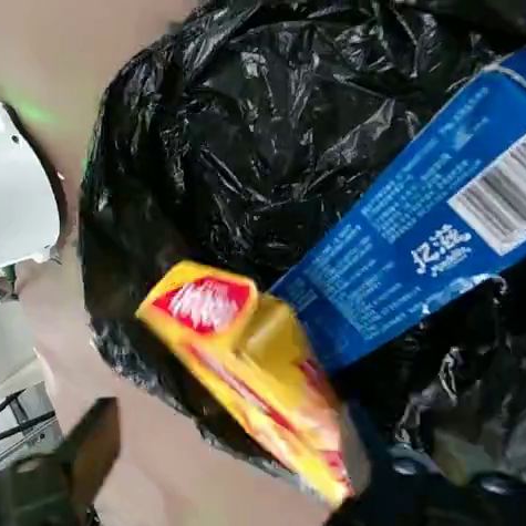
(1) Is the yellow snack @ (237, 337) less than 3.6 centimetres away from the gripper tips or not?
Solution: no
